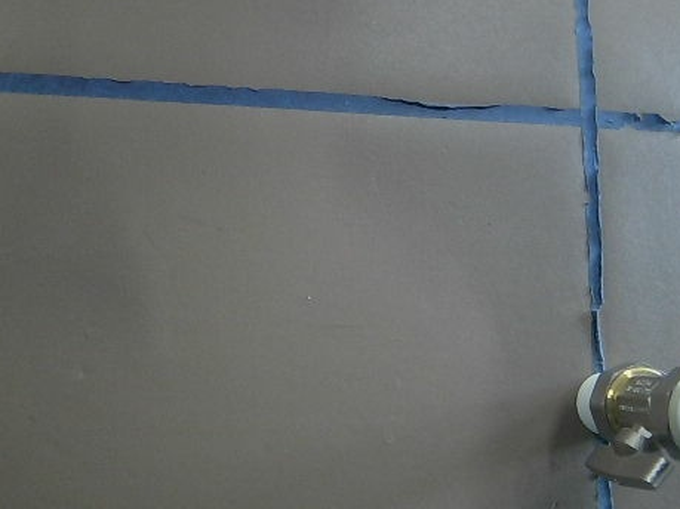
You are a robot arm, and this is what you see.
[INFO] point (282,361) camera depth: 0.331 metres.
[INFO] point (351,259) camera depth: 0.346 metres.
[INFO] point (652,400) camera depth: 0.295 metres.
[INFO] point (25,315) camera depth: 0.310 metres.
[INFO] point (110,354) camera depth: 0.315 metres.
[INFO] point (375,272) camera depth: 0.347 metres.
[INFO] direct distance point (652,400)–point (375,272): 0.137 metres.
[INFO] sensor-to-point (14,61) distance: 0.323 metres.
